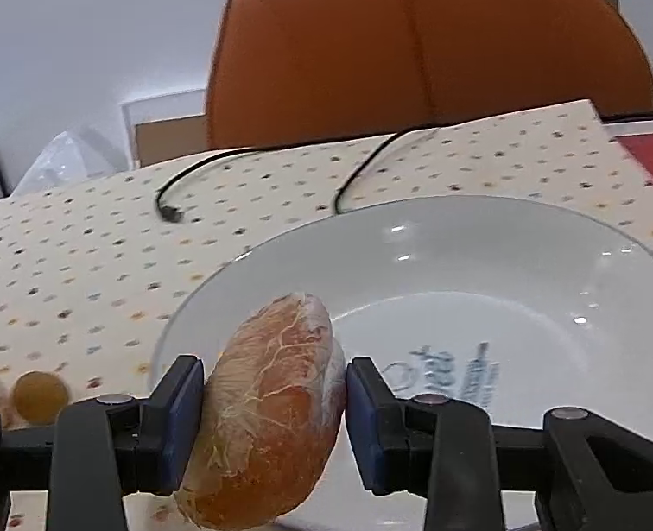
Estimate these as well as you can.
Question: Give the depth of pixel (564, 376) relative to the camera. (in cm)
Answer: 23.6 centimetres

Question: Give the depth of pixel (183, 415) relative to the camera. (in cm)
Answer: 10.9 centimetres

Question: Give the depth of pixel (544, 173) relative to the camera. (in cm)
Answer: 41.4 centimetres

